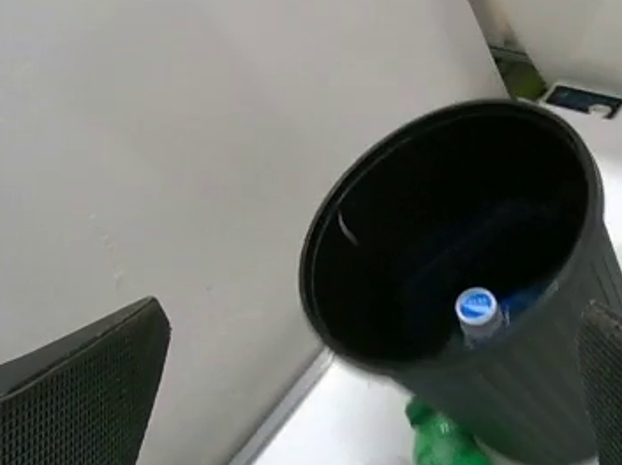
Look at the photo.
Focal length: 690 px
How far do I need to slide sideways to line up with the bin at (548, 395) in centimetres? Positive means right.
+11.8
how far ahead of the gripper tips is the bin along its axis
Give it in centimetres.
15.4
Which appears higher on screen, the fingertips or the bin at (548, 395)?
the fingertips
